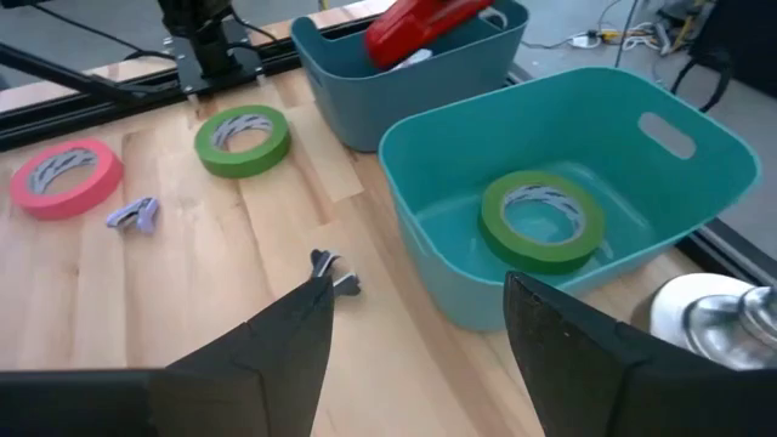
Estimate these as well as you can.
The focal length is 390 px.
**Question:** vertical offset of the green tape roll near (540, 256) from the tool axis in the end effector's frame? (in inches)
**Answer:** 4.1 in down

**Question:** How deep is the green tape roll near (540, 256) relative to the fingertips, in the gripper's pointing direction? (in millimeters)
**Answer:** roughly 236 mm

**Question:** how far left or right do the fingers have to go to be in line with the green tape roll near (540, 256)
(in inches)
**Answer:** 5.3 in right

